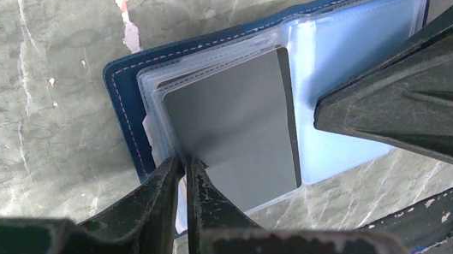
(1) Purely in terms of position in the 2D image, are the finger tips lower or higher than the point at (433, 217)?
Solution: The finger tips are higher in the 2D image.
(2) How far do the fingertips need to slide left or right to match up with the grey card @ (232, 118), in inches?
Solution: The lateral move that lines the hand up with the grey card @ (232, 118) is 0.6 in right.
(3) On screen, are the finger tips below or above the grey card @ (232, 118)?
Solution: The finger tips appear below the grey card @ (232, 118) in the shot.
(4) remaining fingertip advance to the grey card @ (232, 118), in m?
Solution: Measured along the approach axis, the fingertips are short of the grey card @ (232, 118) by 0.014 m.
